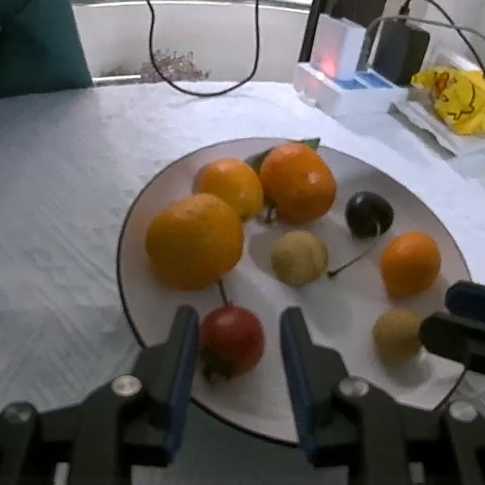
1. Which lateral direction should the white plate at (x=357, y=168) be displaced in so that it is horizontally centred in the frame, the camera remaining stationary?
left
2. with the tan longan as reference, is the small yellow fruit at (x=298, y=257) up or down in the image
up
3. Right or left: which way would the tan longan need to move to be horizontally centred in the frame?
left
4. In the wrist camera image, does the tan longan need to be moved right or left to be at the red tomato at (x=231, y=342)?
left
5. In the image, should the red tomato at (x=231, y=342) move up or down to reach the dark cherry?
up
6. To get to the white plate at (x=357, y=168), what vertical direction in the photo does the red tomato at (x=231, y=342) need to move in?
up
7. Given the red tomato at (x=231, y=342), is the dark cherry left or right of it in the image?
right
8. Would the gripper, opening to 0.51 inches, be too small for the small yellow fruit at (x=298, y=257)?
yes
